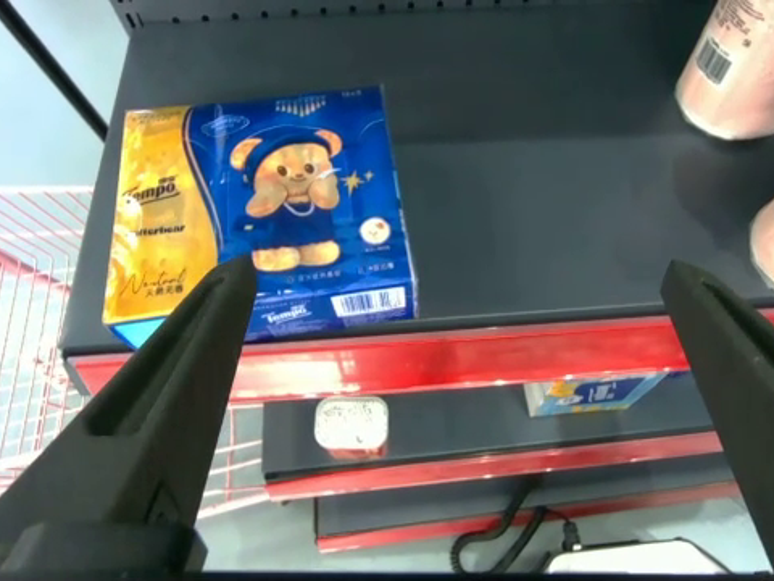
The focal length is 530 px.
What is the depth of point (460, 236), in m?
0.330
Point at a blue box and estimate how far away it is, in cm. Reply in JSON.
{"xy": [257, 178], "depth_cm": 28.8}
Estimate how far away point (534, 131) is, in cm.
37.0
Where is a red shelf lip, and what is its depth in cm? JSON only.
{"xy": [497, 355], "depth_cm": 31.5}
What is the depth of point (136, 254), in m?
0.271
